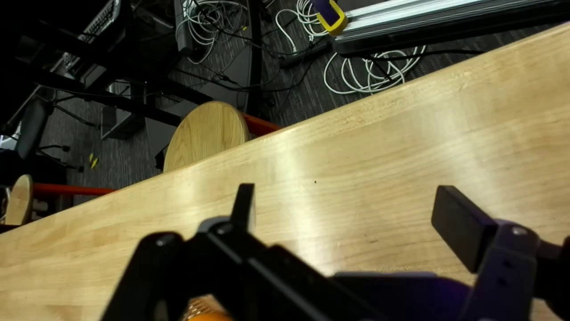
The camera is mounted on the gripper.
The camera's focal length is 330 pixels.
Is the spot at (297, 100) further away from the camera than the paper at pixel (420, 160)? not in frame
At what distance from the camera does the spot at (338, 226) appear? ~256 millimeters
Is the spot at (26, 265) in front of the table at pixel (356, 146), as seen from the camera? no
